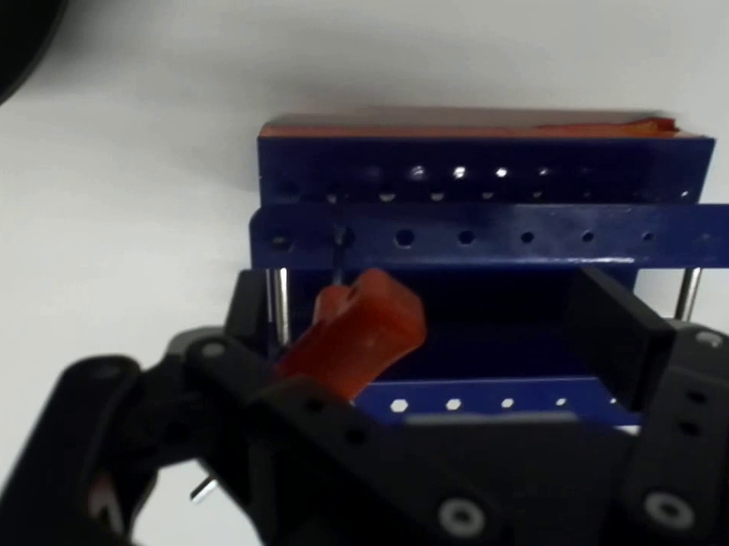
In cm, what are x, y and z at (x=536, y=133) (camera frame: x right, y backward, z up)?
(7.2, -23.8, 5.8)

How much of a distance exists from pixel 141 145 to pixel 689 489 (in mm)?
243

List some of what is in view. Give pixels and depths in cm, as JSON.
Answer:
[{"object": "blue rack", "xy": [521, 235], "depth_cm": 19.5}]

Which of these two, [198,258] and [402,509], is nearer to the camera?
[402,509]

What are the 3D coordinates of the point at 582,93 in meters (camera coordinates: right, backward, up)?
(0.099, -0.261, 0.082)

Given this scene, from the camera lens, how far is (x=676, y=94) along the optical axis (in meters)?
0.27

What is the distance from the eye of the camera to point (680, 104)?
0.876 feet

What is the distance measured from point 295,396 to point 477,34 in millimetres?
209

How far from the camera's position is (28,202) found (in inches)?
10.02

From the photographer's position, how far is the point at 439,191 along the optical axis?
9.12 inches

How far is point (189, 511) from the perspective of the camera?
1.131ft

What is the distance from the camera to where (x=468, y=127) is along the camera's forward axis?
0.842ft

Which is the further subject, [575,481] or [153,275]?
[153,275]

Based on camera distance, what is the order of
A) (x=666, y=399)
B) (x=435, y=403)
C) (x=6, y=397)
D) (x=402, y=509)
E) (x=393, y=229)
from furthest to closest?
(x=6, y=397), (x=435, y=403), (x=393, y=229), (x=666, y=399), (x=402, y=509)

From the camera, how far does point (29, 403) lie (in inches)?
11.45

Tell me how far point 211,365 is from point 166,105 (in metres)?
0.18

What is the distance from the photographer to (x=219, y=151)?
0.25m
